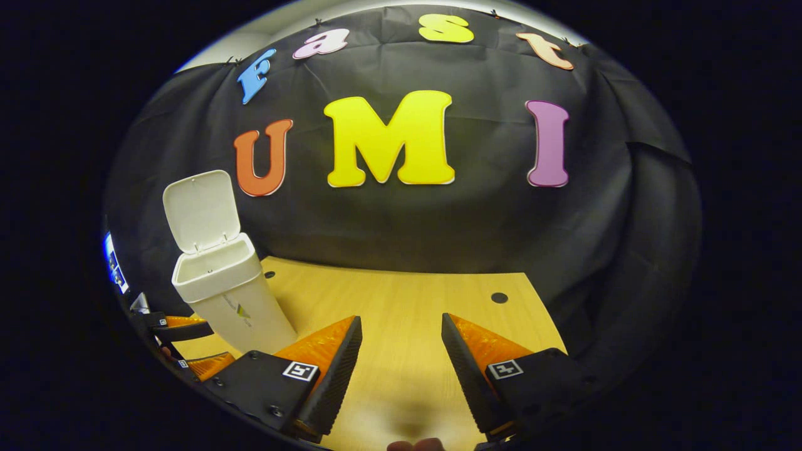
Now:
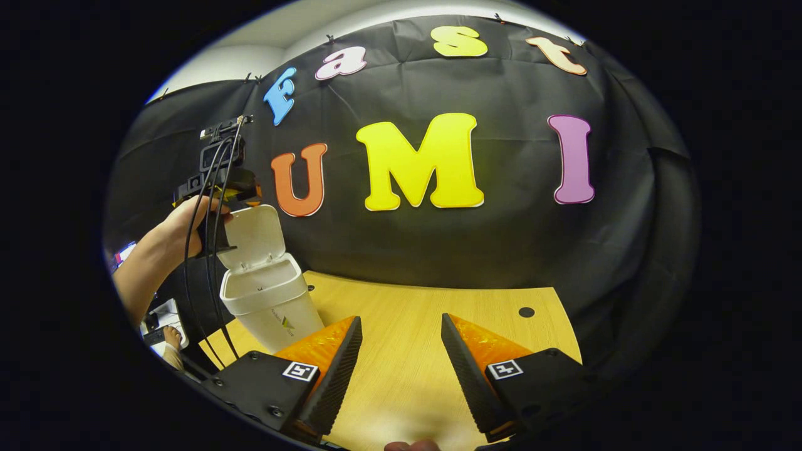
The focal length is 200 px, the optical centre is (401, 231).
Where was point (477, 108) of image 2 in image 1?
[454, 88]
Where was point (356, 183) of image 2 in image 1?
[319, 159]
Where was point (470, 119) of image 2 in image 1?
[445, 97]
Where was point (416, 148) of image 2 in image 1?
[386, 122]
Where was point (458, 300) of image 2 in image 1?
[426, 286]
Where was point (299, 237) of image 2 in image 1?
[257, 218]
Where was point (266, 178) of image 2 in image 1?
[228, 157]
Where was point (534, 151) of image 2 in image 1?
[509, 133]
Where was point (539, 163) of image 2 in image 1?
[513, 144]
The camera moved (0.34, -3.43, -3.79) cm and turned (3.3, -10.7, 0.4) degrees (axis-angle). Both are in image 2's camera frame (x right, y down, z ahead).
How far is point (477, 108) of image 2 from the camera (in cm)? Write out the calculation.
In image 1: (454, 88)
Lens distortion: too large to triangulate
Estimated depth: about 43.0 cm
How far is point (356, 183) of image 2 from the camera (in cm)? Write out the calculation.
In image 1: (319, 159)
Lens distortion: too large to triangulate
Estimated depth: about 60.6 cm
